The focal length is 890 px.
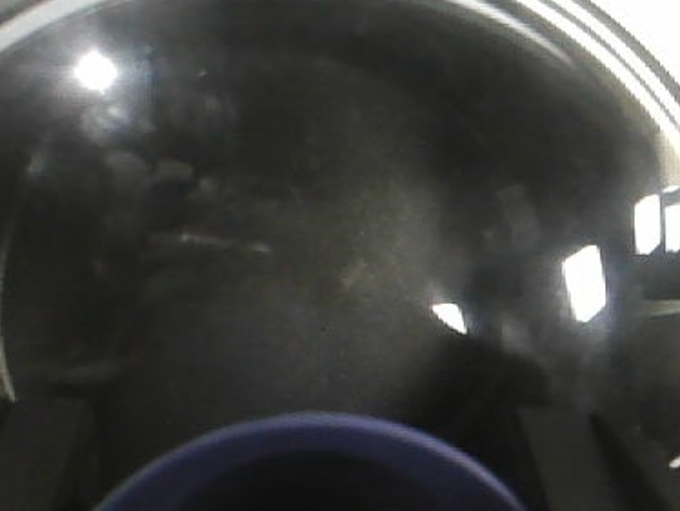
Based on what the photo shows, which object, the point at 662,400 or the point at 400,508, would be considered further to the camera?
the point at 662,400

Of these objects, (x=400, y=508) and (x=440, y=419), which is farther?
(x=440, y=419)

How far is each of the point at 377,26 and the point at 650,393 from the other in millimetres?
97

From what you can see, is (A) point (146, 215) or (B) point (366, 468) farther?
(A) point (146, 215)

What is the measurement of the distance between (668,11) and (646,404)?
0.356 ft

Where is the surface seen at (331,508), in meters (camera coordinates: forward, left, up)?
(0.100, 0.001, -0.028)

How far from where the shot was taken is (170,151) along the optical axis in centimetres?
19.3

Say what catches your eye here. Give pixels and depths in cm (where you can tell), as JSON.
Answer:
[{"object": "lid", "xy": [257, 199]}, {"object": "knob", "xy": [291, 491], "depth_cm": 10.0}]

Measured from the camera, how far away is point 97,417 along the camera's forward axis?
19.9cm

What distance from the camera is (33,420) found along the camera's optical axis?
0.10 m

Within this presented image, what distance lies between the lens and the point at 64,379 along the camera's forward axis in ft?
0.64

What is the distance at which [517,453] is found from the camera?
0.11 meters

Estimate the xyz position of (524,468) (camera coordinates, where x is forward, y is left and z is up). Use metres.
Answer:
(0.104, -0.021, -0.024)

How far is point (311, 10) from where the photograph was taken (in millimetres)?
189

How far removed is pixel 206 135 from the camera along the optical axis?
194mm

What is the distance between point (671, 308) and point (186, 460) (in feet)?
0.43

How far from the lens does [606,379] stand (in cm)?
19.5

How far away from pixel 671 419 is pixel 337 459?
11.5 centimetres
